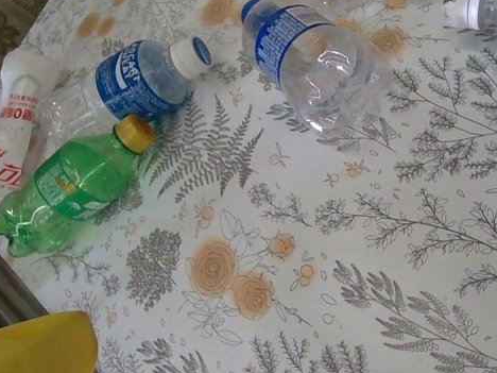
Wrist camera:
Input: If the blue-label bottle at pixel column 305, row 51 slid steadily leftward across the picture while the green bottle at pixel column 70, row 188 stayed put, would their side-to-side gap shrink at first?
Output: Yes.
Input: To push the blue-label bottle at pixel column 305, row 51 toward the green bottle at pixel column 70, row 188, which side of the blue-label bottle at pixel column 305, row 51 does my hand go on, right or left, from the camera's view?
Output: Right.
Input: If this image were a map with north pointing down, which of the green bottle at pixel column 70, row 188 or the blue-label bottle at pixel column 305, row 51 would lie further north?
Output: The green bottle.
